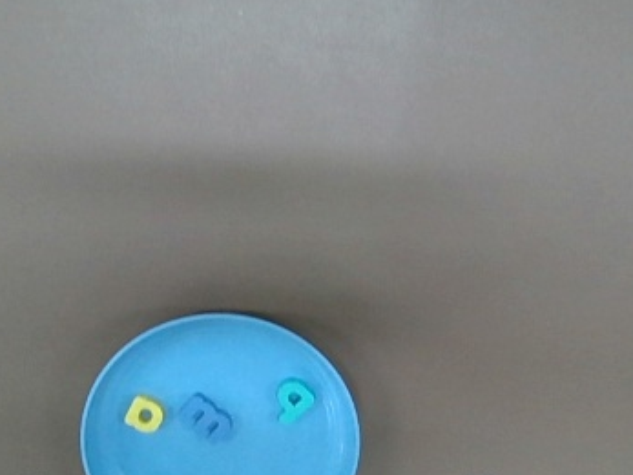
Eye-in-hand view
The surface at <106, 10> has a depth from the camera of 45.9 cm.
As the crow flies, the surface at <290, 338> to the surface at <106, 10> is 25.2 cm.
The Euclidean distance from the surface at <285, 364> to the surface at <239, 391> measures 4.0 cm.
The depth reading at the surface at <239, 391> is 51.7 cm.
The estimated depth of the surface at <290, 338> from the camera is 49.2 cm.
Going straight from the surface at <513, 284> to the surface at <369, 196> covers 12.4 cm.
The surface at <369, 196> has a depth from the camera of 49.5 cm.
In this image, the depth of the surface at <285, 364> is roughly 51.2 cm.
